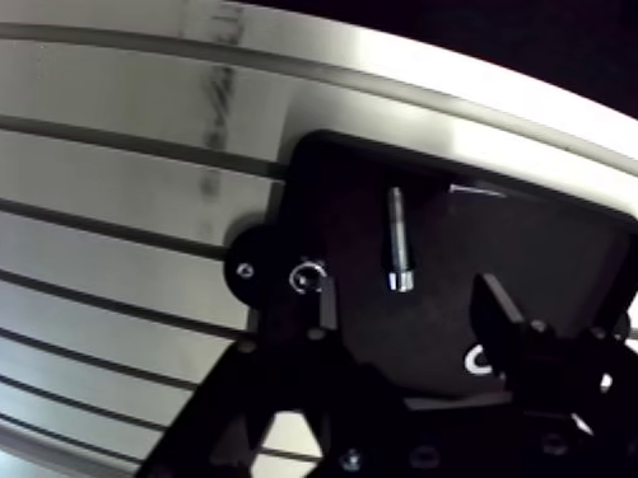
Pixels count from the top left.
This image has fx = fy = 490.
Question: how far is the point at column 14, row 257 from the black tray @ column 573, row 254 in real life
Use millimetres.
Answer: 321 mm.

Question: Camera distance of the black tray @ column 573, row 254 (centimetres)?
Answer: 23.7 cm.

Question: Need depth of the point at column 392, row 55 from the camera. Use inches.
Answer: 8.0 in.

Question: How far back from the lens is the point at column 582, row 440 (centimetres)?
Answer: 8.0 cm.

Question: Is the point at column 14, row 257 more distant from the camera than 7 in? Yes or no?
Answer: Yes.

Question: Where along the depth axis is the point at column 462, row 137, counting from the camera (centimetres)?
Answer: 21.7 cm.

